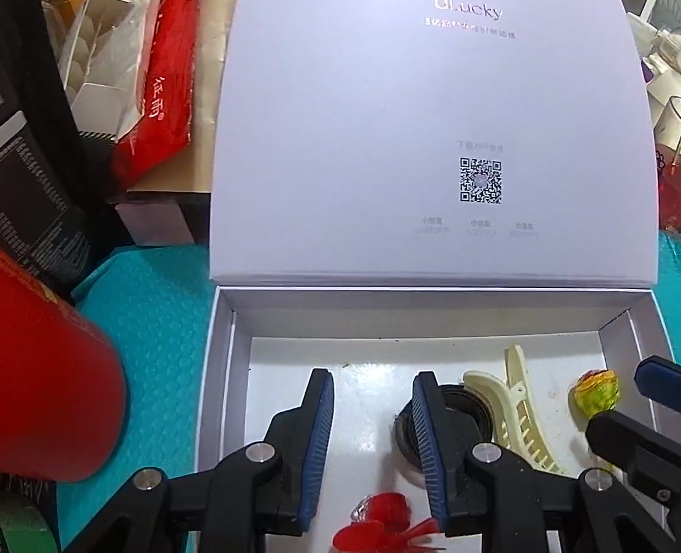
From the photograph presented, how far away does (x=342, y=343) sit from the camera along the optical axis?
0.639 feet

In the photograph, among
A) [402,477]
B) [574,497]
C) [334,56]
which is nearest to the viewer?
[574,497]

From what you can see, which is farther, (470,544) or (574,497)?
(470,544)

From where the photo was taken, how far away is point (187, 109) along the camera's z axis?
141 millimetres

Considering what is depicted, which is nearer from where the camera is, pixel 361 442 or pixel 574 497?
pixel 574 497

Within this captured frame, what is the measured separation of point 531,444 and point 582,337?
8.3 centimetres

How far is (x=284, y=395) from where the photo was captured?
183 millimetres

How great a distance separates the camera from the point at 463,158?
14.5cm

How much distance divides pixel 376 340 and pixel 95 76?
0.214m

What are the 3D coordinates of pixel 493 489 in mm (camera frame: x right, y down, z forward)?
(31, 44, 64)

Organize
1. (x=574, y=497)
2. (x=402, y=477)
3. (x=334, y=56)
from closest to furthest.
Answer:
(x=574, y=497), (x=334, y=56), (x=402, y=477)

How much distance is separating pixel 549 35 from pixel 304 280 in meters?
0.171

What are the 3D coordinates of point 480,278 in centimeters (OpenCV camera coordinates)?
(5.8, 0.1, 14.9)

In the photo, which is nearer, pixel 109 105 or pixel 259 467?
pixel 259 467

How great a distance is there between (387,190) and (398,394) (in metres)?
0.102

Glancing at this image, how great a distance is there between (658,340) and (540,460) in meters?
0.091

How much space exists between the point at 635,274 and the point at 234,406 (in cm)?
20.9

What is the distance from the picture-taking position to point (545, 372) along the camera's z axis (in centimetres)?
18.6

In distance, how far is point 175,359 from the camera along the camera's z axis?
193 millimetres

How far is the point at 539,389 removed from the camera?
7.15 inches

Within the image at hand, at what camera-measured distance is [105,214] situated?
0.199 m

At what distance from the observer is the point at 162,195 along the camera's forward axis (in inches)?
7.49

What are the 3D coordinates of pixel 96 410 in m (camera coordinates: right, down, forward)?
(-0.124, 0.066, 0.152)
